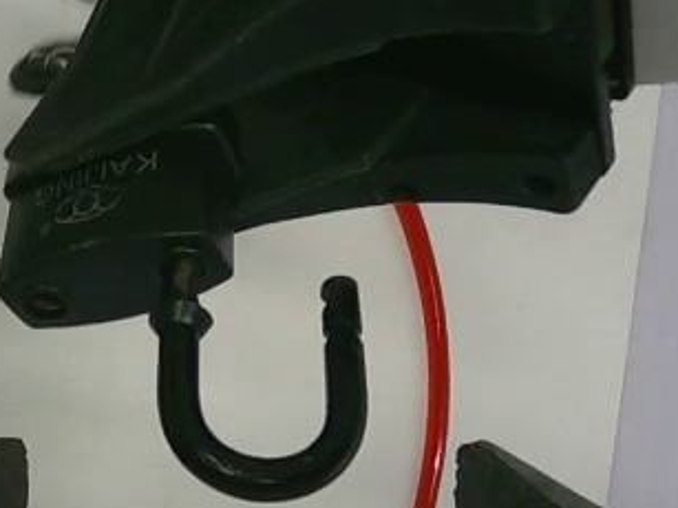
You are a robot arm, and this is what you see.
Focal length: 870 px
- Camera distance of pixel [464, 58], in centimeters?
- 20.2 cm
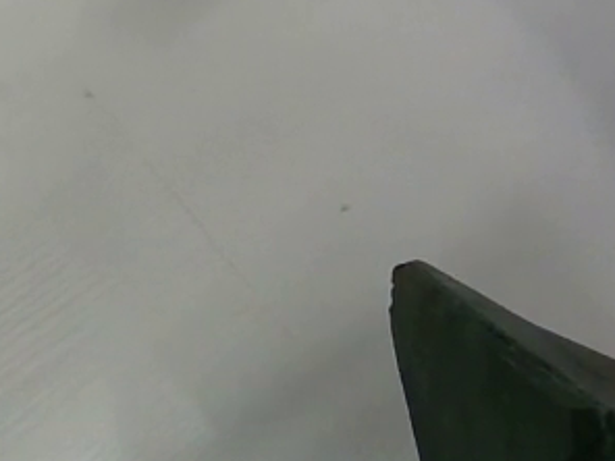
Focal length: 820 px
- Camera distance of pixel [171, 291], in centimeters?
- 34.6 cm
